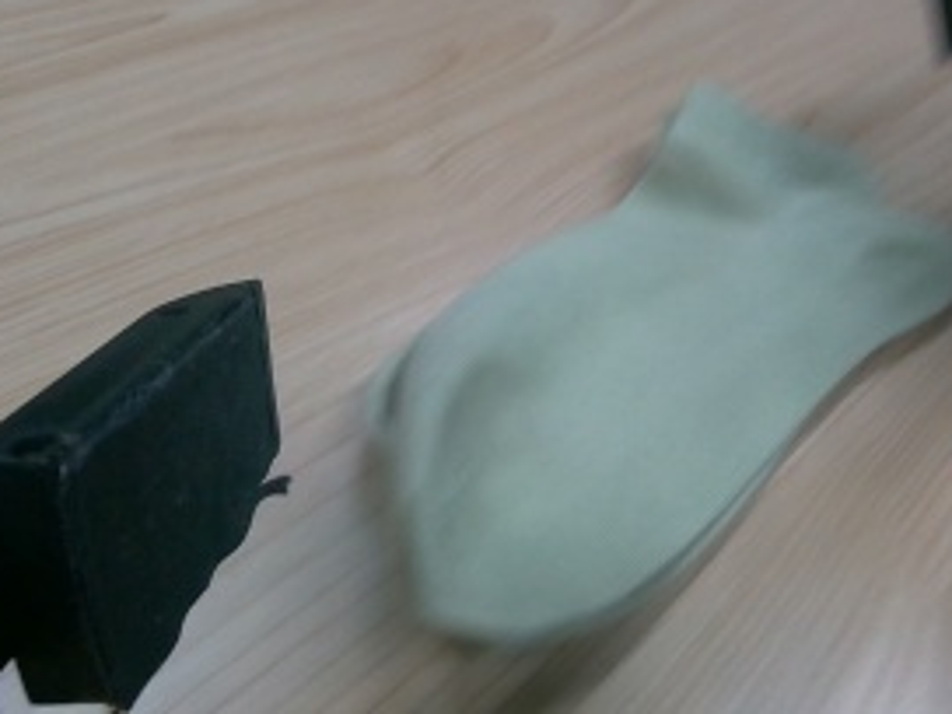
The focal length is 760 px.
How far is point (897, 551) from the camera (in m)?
0.17
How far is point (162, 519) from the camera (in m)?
0.07
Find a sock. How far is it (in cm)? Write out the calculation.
Pixel: (649, 400)
Edges: (519, 257), (750, 487)
Apparent size = sqrt((750 - 519)^2 + (487 - 257)^2) = 326 px
Physical size: about 7.6 cm
Depth = focal length * physical size / apparent size = 760 * 7.6 / 326 = 17.7 cm
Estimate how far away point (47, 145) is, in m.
0.20
